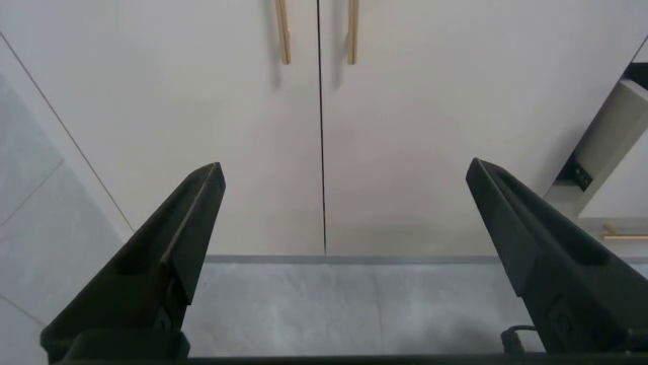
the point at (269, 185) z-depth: 50 cm.
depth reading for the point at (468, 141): 45 cm.
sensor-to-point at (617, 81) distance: 40 cm.
